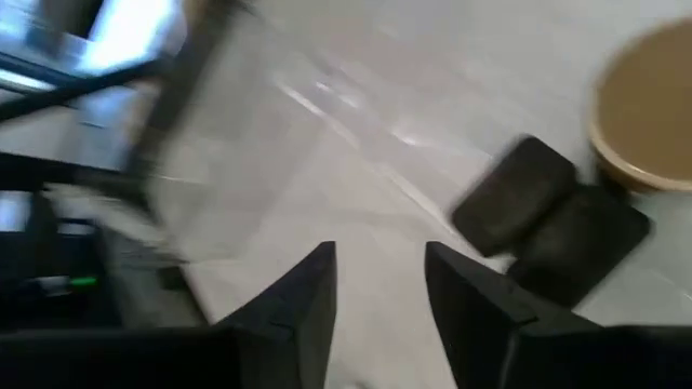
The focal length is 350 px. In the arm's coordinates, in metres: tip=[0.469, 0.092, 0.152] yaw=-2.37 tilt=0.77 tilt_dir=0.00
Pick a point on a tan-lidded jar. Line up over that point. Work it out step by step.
Tan-lidded jar: at (646, 119)
Going straight down, the gripper lands at: (496, 251)
Offset right in the picture ≈ 0.072 m
Offset up in the picture ≈ 0.043 m
Picture right, in the arm's axes = (cos(yaw), sin(yaw)) = (cos(-2.37), sin(-2.37)) = (-0.717, -0.697)
Picture up, in the arm's axes = (-sin(yaw), cos(yaw)) = (0.697, -0.717)
Move = offset right × picture right + offset up × picture up = 0.072 × (-0.717, -0.697) + 0.043 × (0.697, -0.717) = (-0.022, -0.081) m
Target = tip + move = (0.469, 0.092) + (-0.022, -0.081) = (0.447, 0.011) m
Length of the move = √((-0.022)² + (-0.081)²) = 0.084 m
Lined up before the move (within 0.02 m)? 0.084 ≥ 0.02, so no
